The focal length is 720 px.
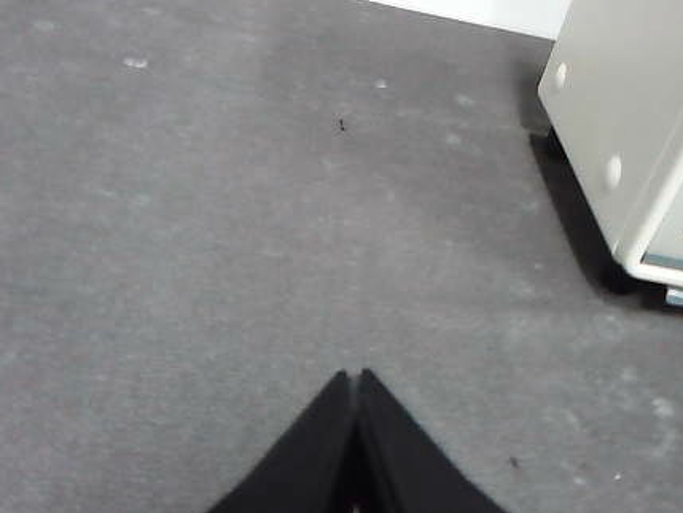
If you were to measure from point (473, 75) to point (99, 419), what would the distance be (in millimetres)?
438

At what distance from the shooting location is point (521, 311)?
349 mm

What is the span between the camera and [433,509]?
79mm

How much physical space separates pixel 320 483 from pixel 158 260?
0.822 ft

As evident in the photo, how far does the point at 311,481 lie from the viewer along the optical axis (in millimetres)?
86

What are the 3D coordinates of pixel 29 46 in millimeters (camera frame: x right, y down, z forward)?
(-203, -137, 470)

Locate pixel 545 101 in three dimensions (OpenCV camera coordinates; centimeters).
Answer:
(13.8, -10.5, 48.3)

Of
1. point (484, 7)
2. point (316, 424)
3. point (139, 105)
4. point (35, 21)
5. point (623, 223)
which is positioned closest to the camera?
point (316, 424)

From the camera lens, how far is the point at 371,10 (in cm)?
67.4

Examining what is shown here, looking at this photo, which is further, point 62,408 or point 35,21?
point 35,21

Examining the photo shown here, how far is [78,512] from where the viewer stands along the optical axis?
0.227m

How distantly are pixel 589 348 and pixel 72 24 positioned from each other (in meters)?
0.409

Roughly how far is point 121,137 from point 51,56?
10.9cm

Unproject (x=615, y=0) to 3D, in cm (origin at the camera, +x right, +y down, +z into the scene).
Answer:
(15.1, -14.1, 39.1)

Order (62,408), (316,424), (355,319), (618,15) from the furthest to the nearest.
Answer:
(618,15)
(355,319)
(62,408)
(316,424)

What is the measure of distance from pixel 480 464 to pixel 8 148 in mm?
277

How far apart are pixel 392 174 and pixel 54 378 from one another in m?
0.233

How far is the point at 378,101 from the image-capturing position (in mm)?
514

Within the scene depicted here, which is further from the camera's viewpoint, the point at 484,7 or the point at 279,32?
the point at 484,7

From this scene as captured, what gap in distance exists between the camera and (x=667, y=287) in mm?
350

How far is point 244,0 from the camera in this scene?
624 millimetres

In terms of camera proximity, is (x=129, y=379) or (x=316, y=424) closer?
(x=316, y=424)

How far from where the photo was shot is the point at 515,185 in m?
0.451
